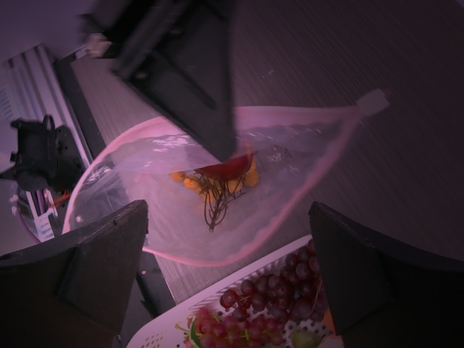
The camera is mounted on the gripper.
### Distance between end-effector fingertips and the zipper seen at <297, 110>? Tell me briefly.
That's about 79 mm.

